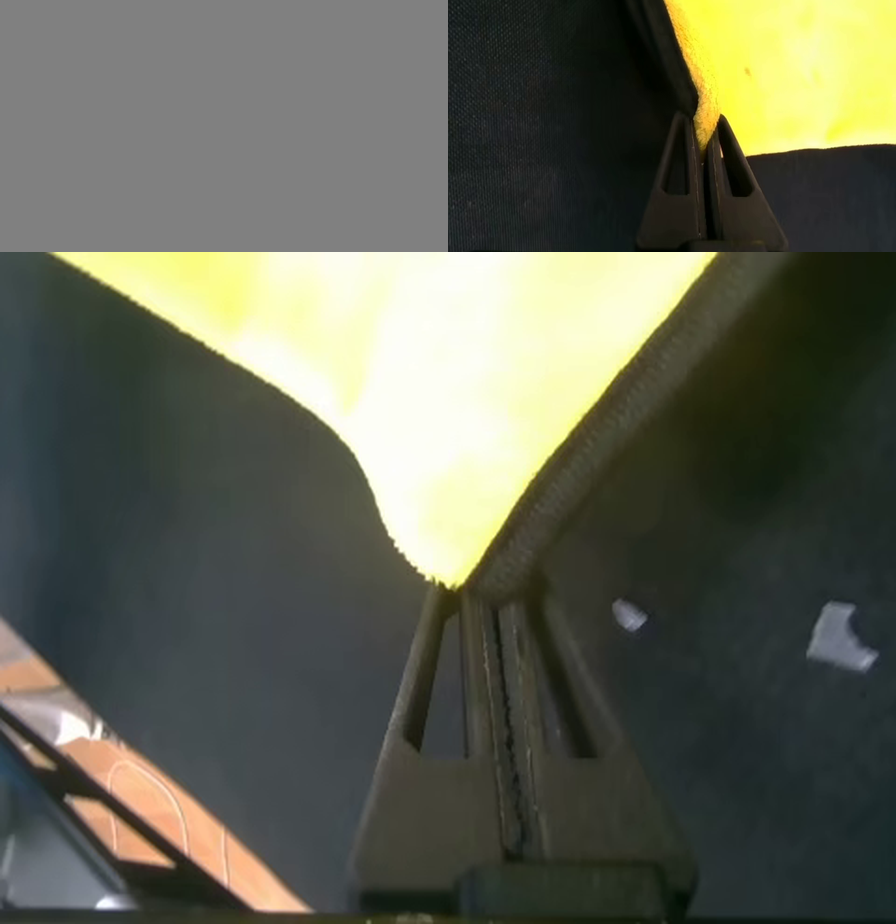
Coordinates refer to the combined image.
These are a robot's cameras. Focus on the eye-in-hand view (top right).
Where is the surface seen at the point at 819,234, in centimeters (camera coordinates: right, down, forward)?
(14.5, 10.7, 24.6)

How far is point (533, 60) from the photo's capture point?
0.473ft

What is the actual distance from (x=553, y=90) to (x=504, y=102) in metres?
0.026

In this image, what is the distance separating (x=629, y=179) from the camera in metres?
0.169

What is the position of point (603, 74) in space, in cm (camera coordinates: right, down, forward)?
(-4.4, -3.3, 16.0)

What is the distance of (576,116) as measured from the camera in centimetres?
15.5

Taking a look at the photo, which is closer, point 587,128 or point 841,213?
point 587,128

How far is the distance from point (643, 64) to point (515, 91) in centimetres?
7.9

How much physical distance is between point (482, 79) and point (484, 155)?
4.2 cm

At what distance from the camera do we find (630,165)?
169 millimetres

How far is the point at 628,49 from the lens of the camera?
165 mm

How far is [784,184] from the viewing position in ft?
0.738

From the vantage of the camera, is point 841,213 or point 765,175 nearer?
point 765,175

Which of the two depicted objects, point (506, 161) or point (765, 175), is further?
point (765, 175)

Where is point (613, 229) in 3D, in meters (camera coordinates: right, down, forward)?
(-0.039, 0.069, 0.166)

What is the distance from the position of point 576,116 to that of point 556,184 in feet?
0.142

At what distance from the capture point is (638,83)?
168mm

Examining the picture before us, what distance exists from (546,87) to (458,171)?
0.064 meters

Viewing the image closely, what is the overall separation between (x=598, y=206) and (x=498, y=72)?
3.87 inches

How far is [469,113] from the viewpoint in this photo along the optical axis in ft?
0.438

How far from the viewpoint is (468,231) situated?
0.135 metres

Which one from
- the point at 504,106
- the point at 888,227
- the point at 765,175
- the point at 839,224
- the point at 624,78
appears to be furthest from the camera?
the point at 888,227

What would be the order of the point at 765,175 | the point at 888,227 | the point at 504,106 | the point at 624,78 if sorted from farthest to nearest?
the point at 888,227 > the point at 765,175 > the point at 624,78 > the point at 504,106
